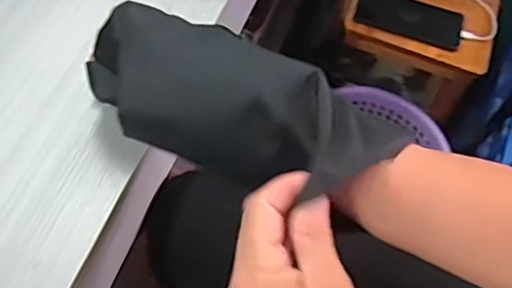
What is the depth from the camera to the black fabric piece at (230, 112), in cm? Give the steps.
Opposite edges: (100, 28), (393, 156)
Real size parallel to the image plane ≈ 21.2 cm
Size in the image = √((393 - 100)² + (156 - 28)²) = 320 px
Focal length ≈ 610 px
Distance = focal length · real size / size in the image = 610 · 21.2 / 320 = 40.4 cm
